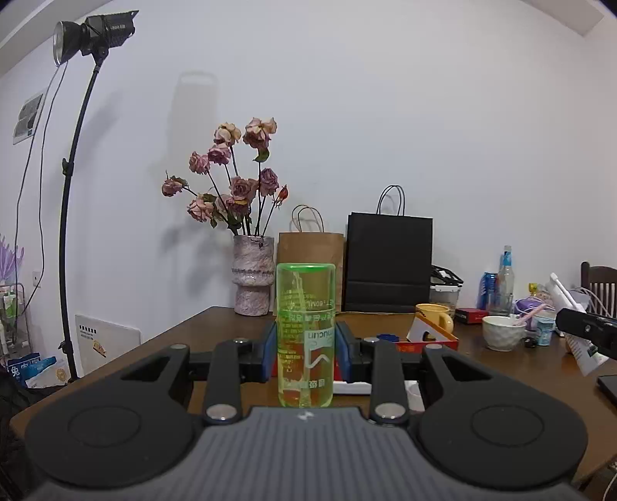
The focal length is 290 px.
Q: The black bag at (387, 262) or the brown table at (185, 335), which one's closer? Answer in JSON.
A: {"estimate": "brown table"}
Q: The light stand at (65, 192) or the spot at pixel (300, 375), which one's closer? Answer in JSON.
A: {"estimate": "spot at pixel (300, 375)"}
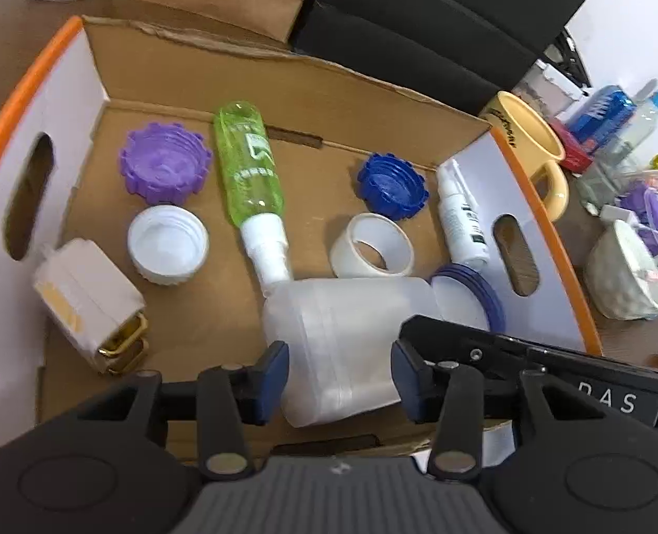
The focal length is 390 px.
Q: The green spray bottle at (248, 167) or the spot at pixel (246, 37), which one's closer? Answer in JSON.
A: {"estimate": "green spray bottle at (248, 167)"}
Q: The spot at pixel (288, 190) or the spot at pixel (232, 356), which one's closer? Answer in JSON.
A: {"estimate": "spot at pixel (232, 356)"}
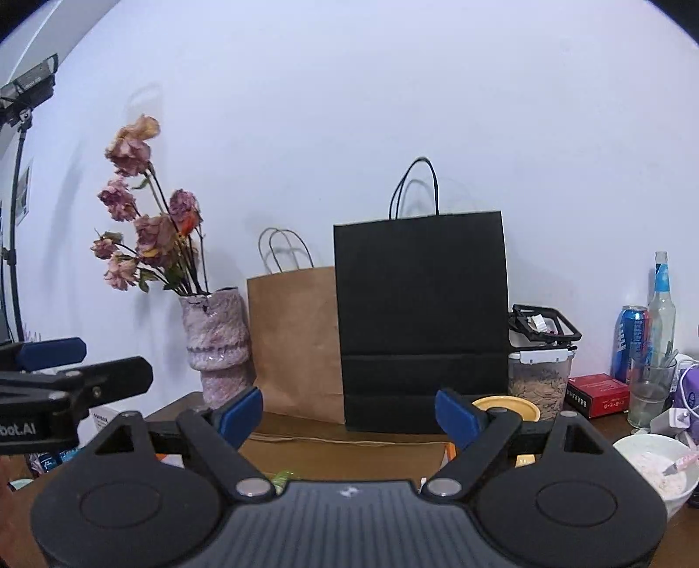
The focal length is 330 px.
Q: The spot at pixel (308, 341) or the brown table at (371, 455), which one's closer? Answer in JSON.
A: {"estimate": "brown table at (371, 455)"}
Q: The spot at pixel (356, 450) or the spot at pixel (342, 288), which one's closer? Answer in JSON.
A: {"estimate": "spot at pixel (356, 450)"}
